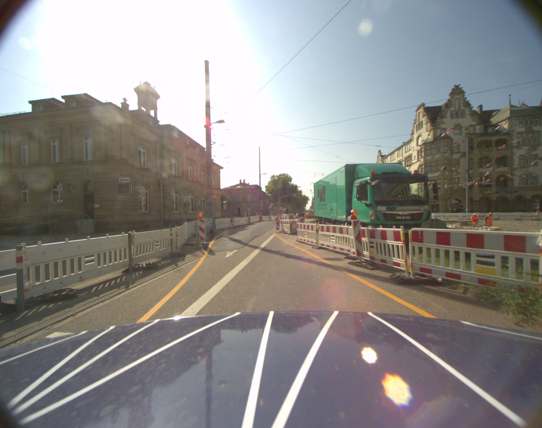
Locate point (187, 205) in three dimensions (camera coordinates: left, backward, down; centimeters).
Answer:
(1091, -2462, -141)

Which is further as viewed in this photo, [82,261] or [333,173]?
[333,173]

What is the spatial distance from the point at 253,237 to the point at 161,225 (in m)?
12.5

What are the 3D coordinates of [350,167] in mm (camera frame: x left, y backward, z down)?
(-3395, -8256, -2122)

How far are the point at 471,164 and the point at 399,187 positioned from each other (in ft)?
146

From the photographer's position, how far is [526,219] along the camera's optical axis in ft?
89.4

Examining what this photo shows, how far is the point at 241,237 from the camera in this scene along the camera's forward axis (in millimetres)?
13389

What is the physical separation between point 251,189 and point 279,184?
38.4ft

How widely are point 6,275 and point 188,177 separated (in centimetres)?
2376

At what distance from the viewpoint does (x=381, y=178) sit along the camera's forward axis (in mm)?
8173

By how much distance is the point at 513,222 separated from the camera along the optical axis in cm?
2368

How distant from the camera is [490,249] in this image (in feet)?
9.78

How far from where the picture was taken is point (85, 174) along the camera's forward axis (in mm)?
15758

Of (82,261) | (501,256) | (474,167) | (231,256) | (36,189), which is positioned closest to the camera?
(501,256)

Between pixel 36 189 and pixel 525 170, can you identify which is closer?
pixel 36 189

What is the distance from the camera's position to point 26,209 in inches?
673

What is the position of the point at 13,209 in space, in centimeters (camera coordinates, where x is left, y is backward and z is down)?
(2336, -1722, -58)

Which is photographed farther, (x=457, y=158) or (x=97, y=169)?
(x=457, y=158)

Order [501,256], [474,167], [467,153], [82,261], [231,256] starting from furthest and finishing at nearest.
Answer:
[474,167] > [467,153] > [231,256] > [82,261] > [501,256]

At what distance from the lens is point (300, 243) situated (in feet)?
33.2

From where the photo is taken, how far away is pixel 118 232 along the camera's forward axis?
15.7m

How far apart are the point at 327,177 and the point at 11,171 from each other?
89.9 ft

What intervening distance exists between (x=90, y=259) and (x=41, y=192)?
20.3m
